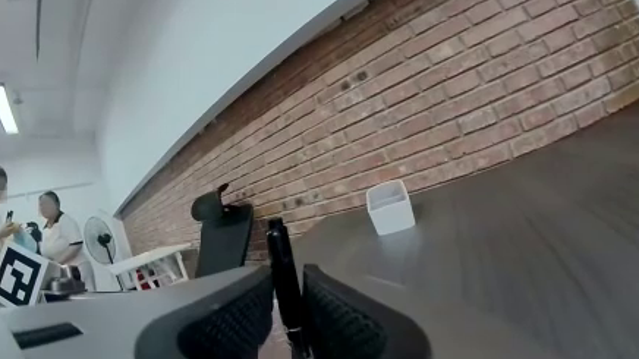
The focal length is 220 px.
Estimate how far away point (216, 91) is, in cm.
104.5
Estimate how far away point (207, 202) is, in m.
1.06
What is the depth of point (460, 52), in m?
0.55
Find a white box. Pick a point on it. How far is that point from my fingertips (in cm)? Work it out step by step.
Where the fingertips would meet: at (274, 262), depth ~ 10.7 cm
White box: at (390, 207), depth ~ 44.8 cm
Forward = object depth - fingertip depth = 44.8 - 10.7 = 34.1 cm
Right of the fingertips ~ 22.9 cm
Down from the fingertips ~ 5.3 cm
Straight-line distance = sqrt(forward**2 + right**2 + down**2) = sqrt(34.1**2 + 22.9**2 + 5.3**2) = 41.4 cm
